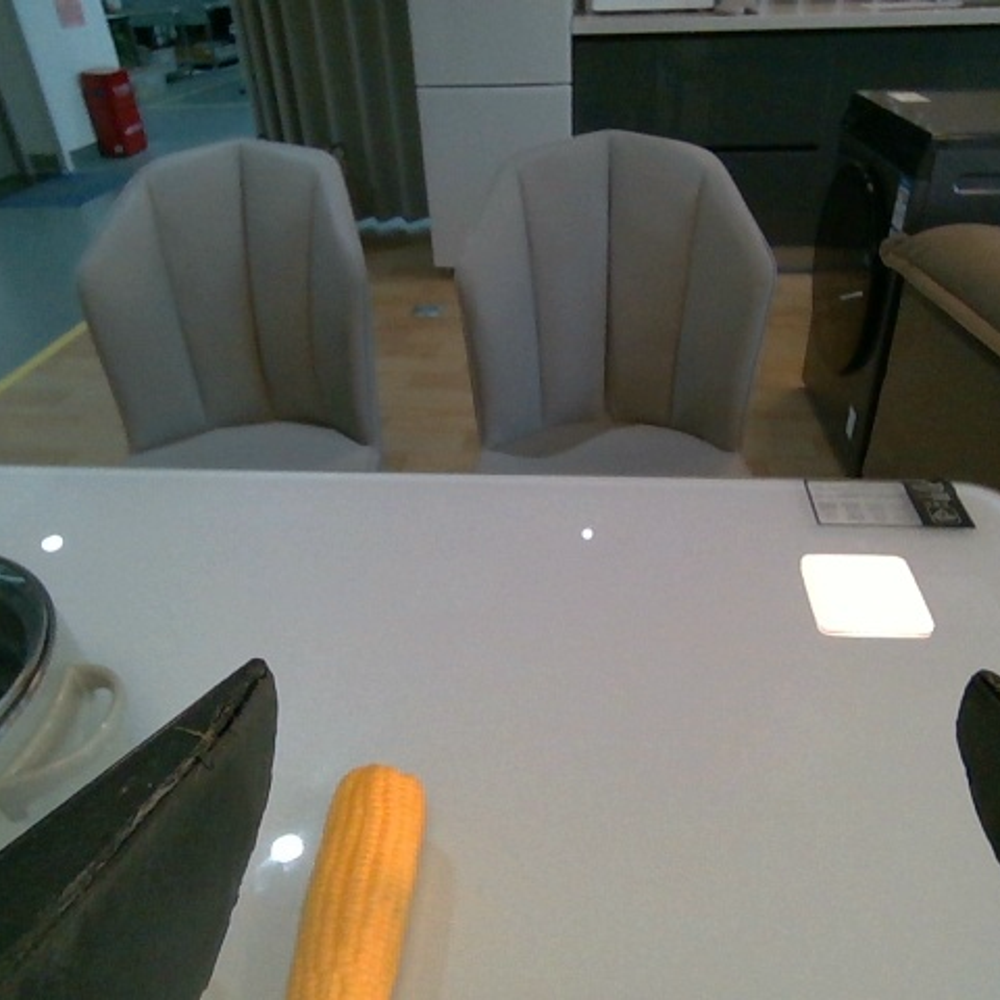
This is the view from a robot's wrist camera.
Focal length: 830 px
<question>Shift needed to aim at the yellow corn cob at column 357, row 886, excluding any forward motion? No need to be exact.</question>
<answer>left by 10 centimeters, then down by 28 centimeters</answer>
<question>Distance the end effector must still advance to draw level with the yellow corn cob at column 357, row 886? No need to be exact.</question>
<answer>17 centimeters</answer>
